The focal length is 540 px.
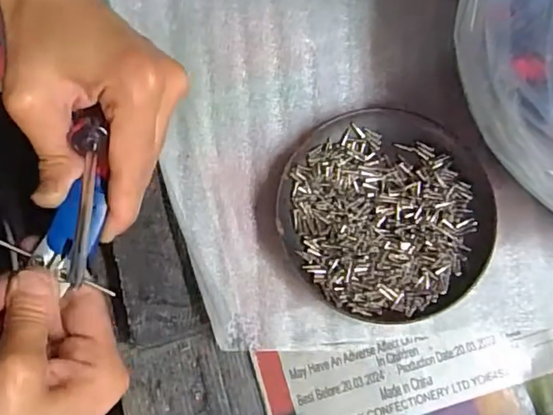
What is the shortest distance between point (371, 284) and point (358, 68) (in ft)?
0.416

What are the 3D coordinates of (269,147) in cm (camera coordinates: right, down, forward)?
(-0.4, -3.5, 31.9)

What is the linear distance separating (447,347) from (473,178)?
95 millimetres

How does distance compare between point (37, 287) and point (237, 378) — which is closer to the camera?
point (37, 287)

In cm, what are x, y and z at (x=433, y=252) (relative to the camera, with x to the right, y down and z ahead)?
(8.6, 2.5, 29.6)

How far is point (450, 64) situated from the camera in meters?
0.314

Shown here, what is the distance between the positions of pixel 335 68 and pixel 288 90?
3.0cm

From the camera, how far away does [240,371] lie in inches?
11.57

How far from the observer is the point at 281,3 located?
0.315 metres

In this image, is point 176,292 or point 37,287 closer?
point 37,287

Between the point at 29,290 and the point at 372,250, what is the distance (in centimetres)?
17.2

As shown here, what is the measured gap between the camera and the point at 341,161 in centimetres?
30.7

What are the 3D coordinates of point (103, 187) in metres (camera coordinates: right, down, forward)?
(-0.081, -0.009, 0.253)

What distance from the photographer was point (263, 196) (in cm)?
31.4

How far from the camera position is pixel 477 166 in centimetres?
30.5

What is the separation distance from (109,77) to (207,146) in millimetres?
99

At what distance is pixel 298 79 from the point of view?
0.316 metres

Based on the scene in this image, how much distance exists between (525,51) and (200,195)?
0.182 m

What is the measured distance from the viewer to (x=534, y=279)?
0.301 metres

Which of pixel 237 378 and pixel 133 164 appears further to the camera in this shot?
pixel 237 378

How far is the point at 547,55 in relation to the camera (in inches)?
8.97
